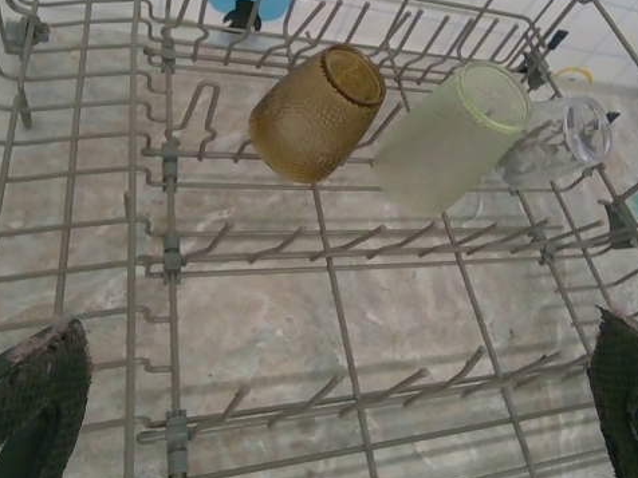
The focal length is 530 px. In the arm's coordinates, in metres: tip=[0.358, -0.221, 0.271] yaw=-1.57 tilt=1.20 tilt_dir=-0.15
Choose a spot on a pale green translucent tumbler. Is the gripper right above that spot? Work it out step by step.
Pale green translucent tumbler: pixel (451, 141)
Spot straight below the gripper: below the picture
Error right in the picture ≈ 0.131 m
Error up in the picture ≈ 0.204 m
Picture right, in the arm's axes = (cos(yaw), sin(yaw)) = (cos(-1.57), sin(-1.57)) = (0.001, -1.000)
Picture up, in the arm's axes = (-sin(yaw), cos(yaw)) = (1.000, 0.001)
Move = error right × picture right + error up × picture up = 0.131 × (0.001, -1.000) + 0.204 × (1.000, 0.001) = (0.204, -0.131) m
Goal = tip + move = (0.358, -0.221) + (0.204, -0.131) = (0.562, -0.352) m
Distance to move = √(0.204² + (-0.131)²) = 0.242 m
Lined up (within 0.02 m)? 0.242 ≥ 0.02, so no
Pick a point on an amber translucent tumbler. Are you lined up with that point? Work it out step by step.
Amber translucent tumbler: pixel (311, 121)
Spot straight below the gripper: below the picture
Error right in the picture ≈ 0.034 m
Error up in the picture ≈ 0.196 m
Picture right, in the arm's axes = (cos(yaw), sin(yaw)) = (cos(-1.57), sin(-1.57)) = (0.001, -1.000)
Picture up, in the arm's axes = (-sin(yaw), cos(yaw)) = (1.000, 0.001)
Move = error right × picture right + error up × picture up = 0.034 × (0.001, -1.000) + 0.196 × (1.000, 0.001) = (0.196, -0.034) m
Goal = tip + move = (0.358, -0.221) + (0.196, -0.034) = (0.554, -0.255) m
Distance to move = √(0.196² + (-0.034)²) = 0.199 m
Lined up (within 0.02 m)? 0.199 ≥ 0.02, so no
